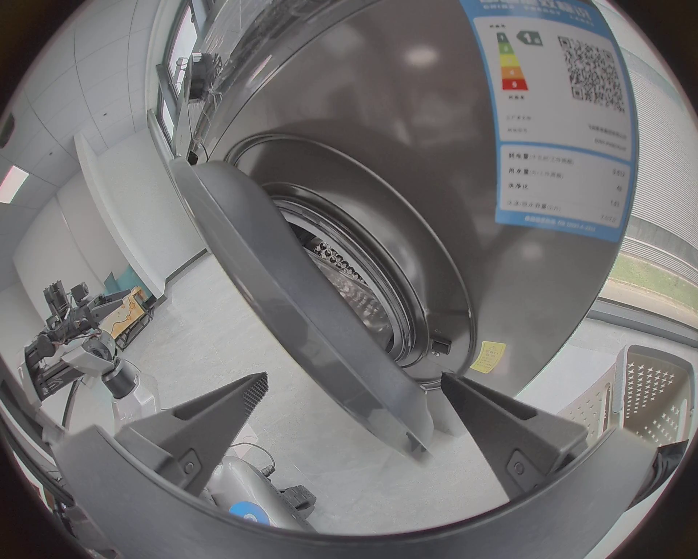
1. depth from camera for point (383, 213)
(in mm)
Looks like 114 millimetres.
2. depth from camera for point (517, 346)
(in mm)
Looks like 106 millimetres.
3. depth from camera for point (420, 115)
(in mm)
Looks like 63 millimetres.
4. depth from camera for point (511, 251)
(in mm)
Looks like 76 millimetres.
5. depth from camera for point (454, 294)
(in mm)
Looks like 118 millimetres.
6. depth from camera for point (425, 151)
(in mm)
Looks like 73 millimetres.
